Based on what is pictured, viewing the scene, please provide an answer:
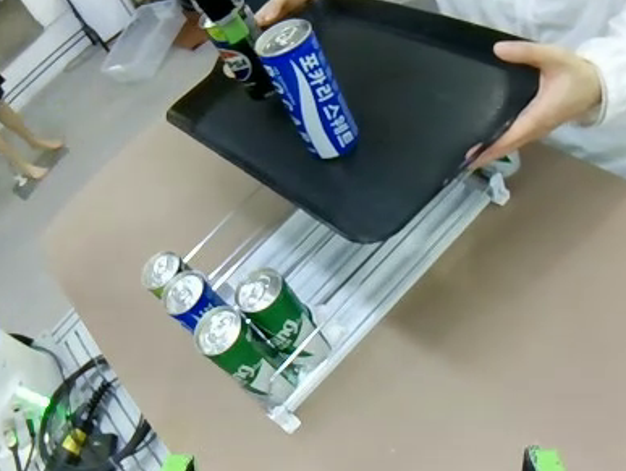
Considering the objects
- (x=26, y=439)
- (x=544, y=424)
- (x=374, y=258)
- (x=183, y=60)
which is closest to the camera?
(x=544, y=424)

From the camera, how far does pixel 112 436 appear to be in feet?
2.87

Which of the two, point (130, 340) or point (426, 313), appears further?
point (130, 340)

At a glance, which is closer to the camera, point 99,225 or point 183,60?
point 99,225

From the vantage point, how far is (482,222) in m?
0.67

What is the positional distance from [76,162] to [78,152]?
0.10 m

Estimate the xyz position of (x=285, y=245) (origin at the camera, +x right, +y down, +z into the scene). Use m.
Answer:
(-0.036, 0.012, 0.765)

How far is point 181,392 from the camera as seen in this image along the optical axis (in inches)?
27.54

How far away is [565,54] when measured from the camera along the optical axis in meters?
0.48

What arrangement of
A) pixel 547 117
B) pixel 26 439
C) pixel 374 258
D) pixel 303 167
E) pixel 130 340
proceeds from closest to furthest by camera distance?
pixel 547 117, pixel 303 167, pixel 374 258, pixel 130 340, pixel 26 439

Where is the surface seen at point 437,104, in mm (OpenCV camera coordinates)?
(122, -132, 568)

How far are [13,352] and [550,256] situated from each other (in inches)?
34.23

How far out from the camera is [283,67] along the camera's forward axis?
0.50m

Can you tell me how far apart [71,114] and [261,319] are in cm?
353.9

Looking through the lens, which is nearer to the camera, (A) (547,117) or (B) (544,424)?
(A) (547,117)

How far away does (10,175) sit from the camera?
138.86 inches

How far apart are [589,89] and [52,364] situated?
985mm

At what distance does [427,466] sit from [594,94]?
0.38 metres

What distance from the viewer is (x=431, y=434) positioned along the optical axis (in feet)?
1.78

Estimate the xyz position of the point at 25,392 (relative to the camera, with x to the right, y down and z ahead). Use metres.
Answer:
(-0.508, 0.262, 0.916)

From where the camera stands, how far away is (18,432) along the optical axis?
0.91 meters

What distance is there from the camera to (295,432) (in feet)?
1.98

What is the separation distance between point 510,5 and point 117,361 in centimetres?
69.2
